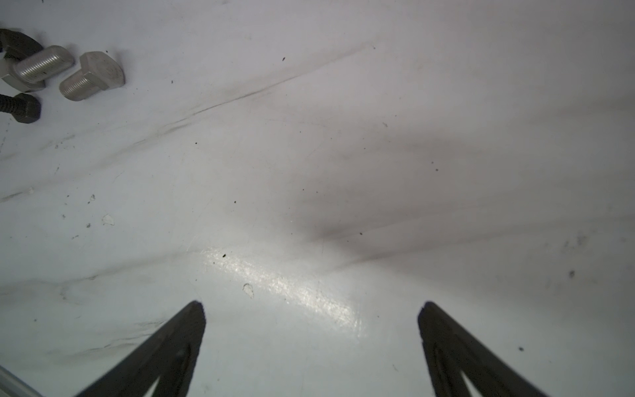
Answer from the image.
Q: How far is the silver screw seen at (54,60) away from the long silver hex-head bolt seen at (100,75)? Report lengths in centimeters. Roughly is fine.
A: Best guess: 6 cm.
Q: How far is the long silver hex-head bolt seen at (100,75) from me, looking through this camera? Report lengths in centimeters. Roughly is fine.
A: Approximately 16 cm.
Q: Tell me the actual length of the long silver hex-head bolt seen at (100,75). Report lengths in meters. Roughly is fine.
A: About 0.05 m, I think.
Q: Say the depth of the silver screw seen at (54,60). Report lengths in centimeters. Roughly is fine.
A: Roughly 18 cm.
